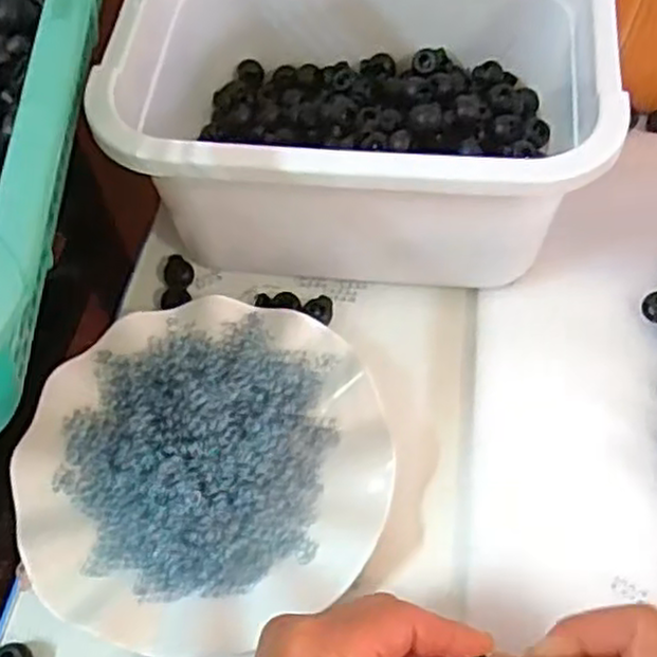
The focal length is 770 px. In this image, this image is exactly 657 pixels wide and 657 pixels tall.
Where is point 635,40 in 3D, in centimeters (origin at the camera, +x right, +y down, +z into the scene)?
(19.6, -18.3, 49.9)

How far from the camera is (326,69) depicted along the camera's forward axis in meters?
0.509

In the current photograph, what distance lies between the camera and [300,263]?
0.459 metres

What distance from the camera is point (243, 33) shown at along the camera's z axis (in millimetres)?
502

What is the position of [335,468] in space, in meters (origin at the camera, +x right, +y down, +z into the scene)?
(0.004, 0.072, 0.391)

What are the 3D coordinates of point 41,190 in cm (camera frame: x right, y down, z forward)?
(-9.2, -4.4, 25.1)

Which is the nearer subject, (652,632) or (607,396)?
(652,632)

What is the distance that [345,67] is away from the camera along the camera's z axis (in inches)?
19.90

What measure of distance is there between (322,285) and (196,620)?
0.676 feet

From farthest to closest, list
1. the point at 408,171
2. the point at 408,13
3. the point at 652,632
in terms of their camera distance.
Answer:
the point at 408,13
the point at 408,171
the point at 652,632

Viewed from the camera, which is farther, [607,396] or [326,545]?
[607,396]

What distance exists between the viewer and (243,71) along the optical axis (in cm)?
51.8

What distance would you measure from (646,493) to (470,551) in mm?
97

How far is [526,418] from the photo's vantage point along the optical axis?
41.2cm

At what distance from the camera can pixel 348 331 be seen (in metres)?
0.445

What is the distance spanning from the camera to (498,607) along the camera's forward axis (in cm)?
36.1

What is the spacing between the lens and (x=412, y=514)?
15.37 inches

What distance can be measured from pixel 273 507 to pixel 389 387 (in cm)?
9.3

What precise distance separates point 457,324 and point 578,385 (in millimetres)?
77

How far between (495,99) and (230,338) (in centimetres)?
21.0

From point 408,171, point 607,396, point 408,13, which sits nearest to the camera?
point 408,171

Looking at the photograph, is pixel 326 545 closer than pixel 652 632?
No

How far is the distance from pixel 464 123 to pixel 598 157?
0.112 metres
